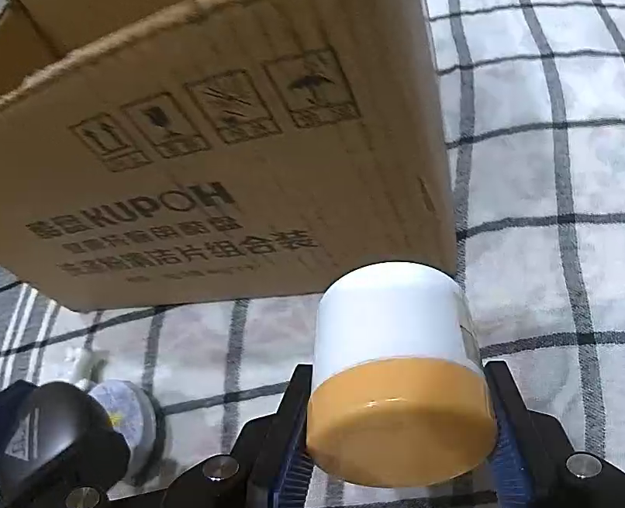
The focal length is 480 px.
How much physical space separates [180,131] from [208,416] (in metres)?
0.141

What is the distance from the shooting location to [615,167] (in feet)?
0.631

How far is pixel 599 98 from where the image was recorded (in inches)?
8.42

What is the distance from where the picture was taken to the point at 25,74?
0.239 meters

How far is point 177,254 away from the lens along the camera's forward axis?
188 millimetres

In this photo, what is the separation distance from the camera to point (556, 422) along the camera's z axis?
8.2 centimetres

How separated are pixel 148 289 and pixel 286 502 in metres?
0.169

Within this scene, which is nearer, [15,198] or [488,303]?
[15,198]

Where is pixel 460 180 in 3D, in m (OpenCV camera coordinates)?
(0.071, -0.036, 0.221)

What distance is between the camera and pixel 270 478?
7.6 cm

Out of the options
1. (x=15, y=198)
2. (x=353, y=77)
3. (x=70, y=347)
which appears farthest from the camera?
(x=70, y=347)

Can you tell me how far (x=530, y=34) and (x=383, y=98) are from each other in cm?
21.1

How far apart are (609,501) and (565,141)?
0.196 m

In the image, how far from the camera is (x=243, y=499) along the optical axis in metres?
0.075

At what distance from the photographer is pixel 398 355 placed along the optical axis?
0.086 m

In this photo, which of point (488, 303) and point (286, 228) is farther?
point (488, 303)

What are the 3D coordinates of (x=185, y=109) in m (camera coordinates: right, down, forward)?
(-0.033, -0.036, 0.114)

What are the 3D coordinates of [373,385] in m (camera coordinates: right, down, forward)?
(0.010, 0.023, 0.082)

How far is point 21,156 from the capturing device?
0.437ft

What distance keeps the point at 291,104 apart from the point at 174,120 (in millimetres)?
32

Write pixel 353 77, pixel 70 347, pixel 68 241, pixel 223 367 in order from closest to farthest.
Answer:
1. pixel 353 77
2. pixel 68 241
3. pixel 223 367
4. pixel 70 347

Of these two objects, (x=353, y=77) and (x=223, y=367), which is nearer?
(x=353, y=77)

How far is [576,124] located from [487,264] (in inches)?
3.70
